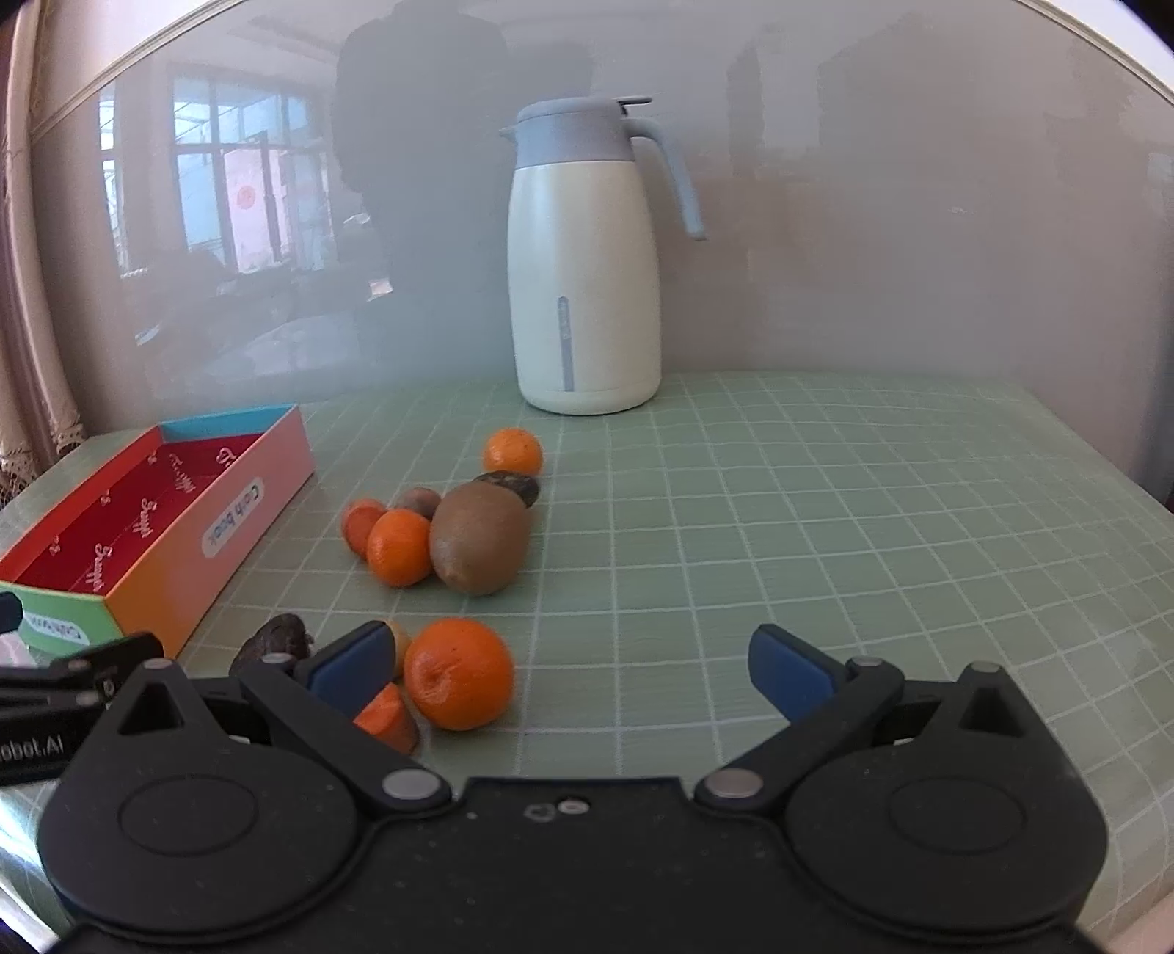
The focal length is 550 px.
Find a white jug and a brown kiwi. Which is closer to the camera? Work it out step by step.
White jug: at (585, 279), depth ≈ 38.6 cm
Brown kiwi: at (478, 538), depth ≈ 24.1 cm
Depths: 24.1 < 38.6
Answer: brown kiwi
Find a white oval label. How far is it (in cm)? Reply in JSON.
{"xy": [218, 534], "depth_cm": 26.8}
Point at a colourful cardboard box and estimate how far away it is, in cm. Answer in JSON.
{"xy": [132, 525], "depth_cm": 33.6}
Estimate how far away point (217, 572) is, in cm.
26.5
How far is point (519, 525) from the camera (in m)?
0.255
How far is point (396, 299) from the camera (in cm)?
52.0
